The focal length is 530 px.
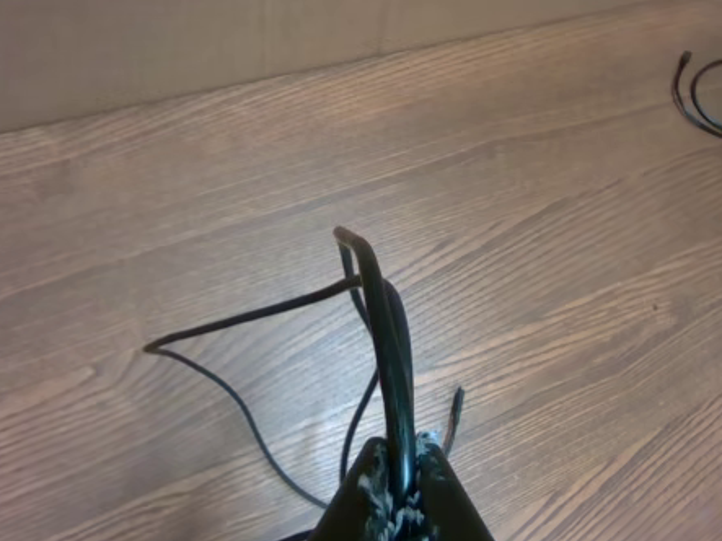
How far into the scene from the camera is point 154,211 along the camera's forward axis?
0.55 meters

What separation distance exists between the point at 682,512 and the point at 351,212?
0.47 m

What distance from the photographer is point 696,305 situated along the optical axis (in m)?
0.61

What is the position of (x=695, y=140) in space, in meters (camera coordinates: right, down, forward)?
(0.472, -0.184, 0.706)

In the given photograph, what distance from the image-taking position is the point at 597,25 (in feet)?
2.48

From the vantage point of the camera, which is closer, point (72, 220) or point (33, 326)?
point (33, 326)

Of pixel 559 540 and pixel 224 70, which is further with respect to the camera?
pixel 224 70

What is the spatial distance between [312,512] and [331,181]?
33.6cm

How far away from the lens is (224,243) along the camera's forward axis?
21.61 inches

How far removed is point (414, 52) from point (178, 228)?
1.214 feet

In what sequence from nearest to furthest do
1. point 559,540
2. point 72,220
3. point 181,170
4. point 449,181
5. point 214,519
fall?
point 214,519 < point 559,540 < point 72,220 < point 181,170 < point 449,181

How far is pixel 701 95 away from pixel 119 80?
0.77 metres

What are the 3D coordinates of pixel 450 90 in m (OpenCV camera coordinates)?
(0.115, -0.228, 0.667)

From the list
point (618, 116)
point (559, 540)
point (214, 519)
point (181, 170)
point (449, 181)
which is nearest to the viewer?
point (214, 519)

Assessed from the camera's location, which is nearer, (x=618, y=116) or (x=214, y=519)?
(x=214, y=519)

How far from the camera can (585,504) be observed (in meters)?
0.51

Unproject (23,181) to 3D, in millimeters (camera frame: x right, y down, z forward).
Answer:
(-324, -86, 542)

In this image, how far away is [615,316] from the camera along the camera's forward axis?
58.7 cm

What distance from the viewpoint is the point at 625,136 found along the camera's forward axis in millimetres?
688

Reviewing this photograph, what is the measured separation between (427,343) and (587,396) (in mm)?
185

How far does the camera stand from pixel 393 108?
643mm

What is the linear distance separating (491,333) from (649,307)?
0.21 meters

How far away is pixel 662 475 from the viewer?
0.53 metres
